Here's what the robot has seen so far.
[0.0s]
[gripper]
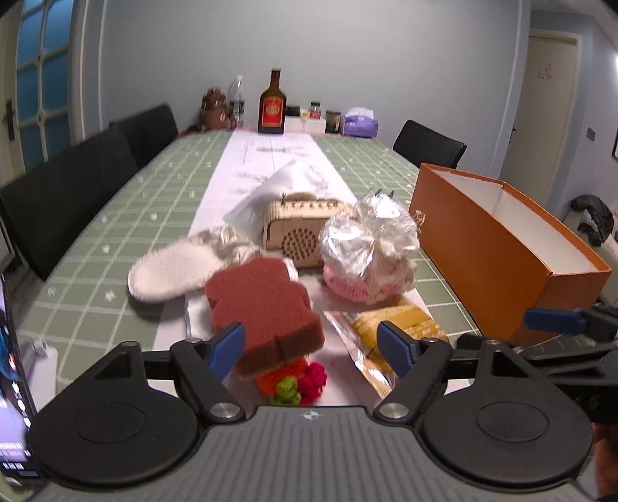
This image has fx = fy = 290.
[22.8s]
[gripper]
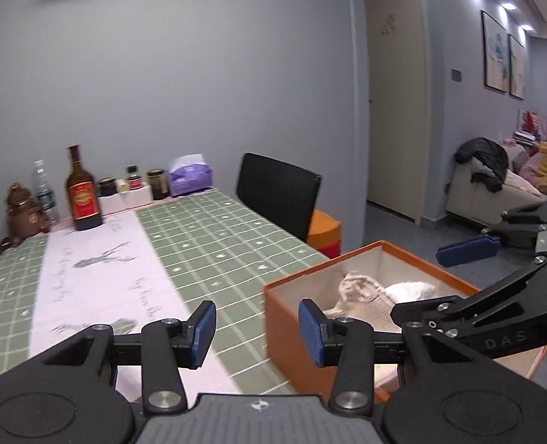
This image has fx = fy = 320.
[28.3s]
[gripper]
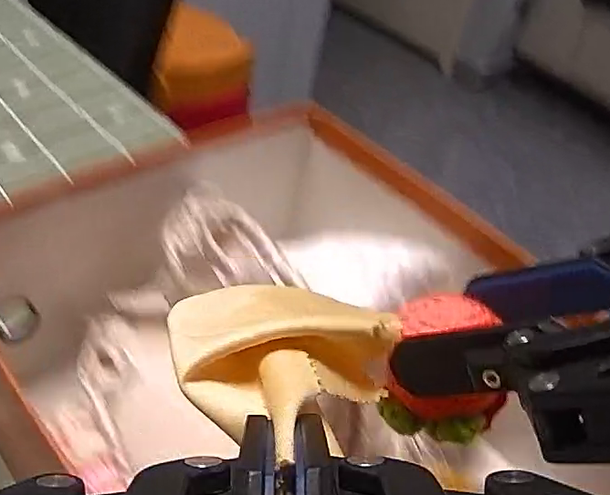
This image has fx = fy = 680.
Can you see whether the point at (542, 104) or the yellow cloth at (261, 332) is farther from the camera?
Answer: point at (542, 104)
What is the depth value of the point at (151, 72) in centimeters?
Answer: 68.0
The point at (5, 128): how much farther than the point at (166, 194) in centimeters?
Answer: 17.3
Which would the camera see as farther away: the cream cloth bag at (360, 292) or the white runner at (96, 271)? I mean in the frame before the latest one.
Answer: white runner
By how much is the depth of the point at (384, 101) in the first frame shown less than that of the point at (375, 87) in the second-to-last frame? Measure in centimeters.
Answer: 142.8
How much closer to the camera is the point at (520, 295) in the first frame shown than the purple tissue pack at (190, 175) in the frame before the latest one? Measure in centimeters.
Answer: 82.5
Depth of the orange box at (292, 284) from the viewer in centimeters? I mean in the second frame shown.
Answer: 39.2
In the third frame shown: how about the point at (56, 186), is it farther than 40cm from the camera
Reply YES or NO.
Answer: NO
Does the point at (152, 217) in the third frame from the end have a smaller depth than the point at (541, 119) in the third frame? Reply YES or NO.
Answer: YES
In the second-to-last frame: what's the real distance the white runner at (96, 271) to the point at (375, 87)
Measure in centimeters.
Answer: 268.5
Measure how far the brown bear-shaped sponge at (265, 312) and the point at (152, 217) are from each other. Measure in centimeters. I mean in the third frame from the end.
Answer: 33.1
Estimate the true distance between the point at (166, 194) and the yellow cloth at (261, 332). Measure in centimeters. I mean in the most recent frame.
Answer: 16.1
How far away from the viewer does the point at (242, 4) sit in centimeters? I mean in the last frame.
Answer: 141.7
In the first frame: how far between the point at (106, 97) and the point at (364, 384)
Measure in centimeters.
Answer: 140.6
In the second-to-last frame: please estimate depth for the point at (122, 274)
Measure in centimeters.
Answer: 60.3
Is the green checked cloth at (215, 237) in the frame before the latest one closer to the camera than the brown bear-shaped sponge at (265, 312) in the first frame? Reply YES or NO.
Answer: NO
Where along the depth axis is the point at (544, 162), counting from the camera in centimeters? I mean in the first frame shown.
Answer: 181.7
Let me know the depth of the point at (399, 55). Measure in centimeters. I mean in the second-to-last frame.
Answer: 224.7
